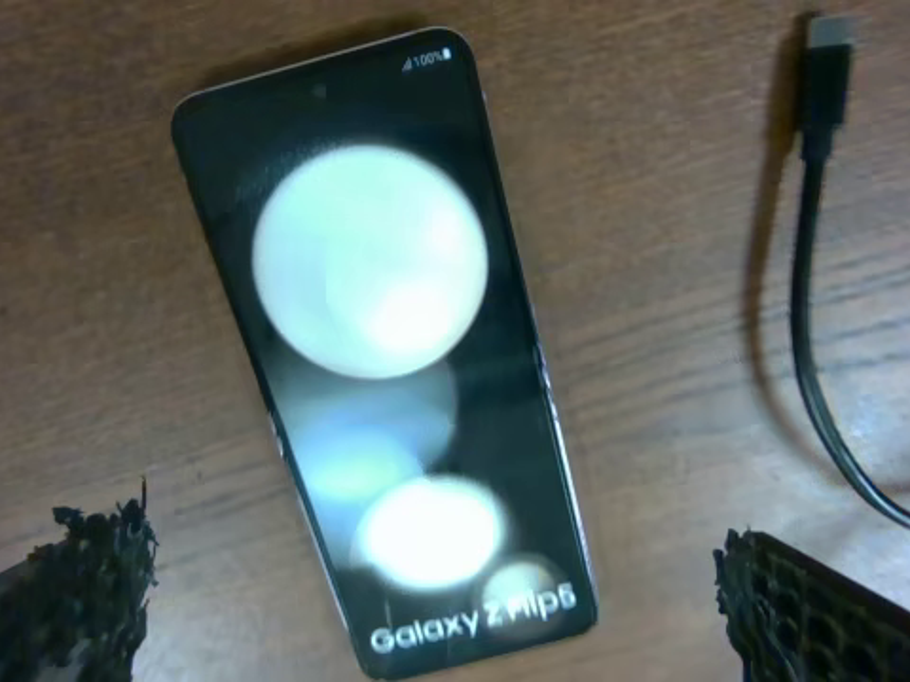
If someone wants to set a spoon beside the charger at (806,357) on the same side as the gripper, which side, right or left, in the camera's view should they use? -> left
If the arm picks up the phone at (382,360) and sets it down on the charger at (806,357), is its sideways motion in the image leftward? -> no
